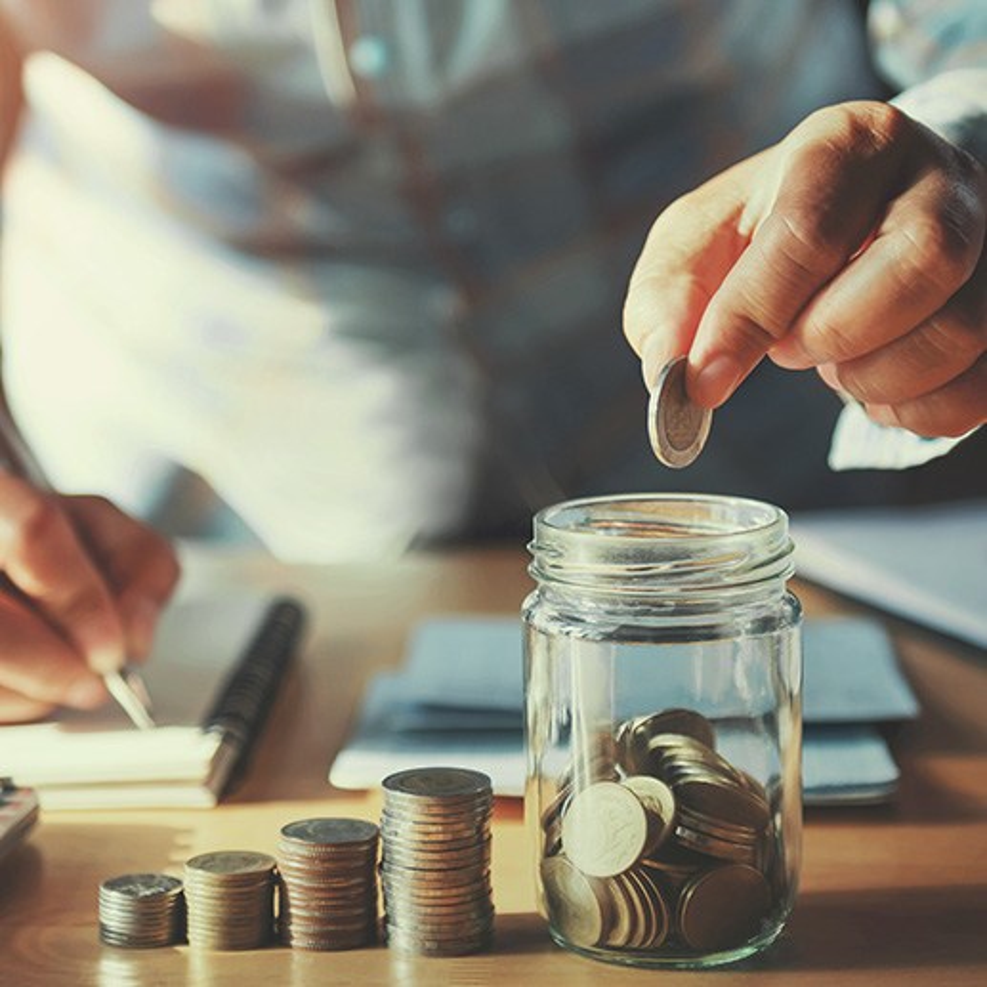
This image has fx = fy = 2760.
The length of the glass jar at (665, 728) is about 4.4 inches.
The span of the glass jar at (665, 728) from edge to edge is 2.6 inches.
